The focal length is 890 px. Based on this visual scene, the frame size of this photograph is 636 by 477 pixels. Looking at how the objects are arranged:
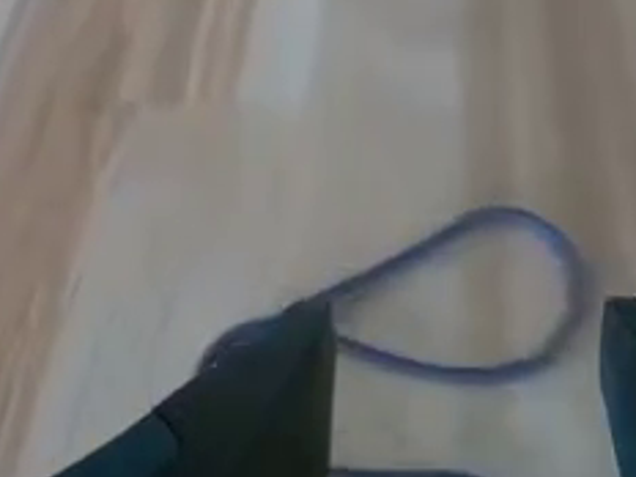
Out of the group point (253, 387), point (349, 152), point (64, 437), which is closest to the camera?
point (253, 387)

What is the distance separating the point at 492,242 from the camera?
0.175 m

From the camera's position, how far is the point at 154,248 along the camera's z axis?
18.4cm

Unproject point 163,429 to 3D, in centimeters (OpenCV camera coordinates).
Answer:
(-1.2, 1.5, 7.3)

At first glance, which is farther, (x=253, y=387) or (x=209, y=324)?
(x=209, y=324)

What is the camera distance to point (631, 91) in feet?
0.622

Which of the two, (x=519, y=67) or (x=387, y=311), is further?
(x=519, y=67)

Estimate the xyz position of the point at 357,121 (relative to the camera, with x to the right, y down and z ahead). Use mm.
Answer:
(9, -26, 194)

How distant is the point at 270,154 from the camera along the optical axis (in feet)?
0.631

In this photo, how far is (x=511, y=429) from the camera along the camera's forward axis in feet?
0.514

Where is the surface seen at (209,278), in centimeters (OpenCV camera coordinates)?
(-2.1, 0.8, 17.9)

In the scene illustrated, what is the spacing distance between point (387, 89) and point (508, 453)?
8.5 centimetres

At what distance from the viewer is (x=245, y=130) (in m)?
0.197

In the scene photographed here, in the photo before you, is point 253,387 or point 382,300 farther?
point 382,300

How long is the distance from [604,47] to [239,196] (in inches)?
3.50

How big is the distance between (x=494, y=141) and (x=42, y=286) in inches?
3.83

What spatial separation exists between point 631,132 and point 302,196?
71 millimetres

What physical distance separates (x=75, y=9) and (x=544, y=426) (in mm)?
148

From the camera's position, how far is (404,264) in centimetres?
17.5

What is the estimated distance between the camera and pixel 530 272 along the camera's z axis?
0.171 meters

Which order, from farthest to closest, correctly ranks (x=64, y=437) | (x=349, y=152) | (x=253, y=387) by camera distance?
(x=349, y=152) → (x=64, y=437) → (x=253, y=387)

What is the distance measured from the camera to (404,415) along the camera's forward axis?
0.526 feet

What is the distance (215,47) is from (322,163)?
0.140ft
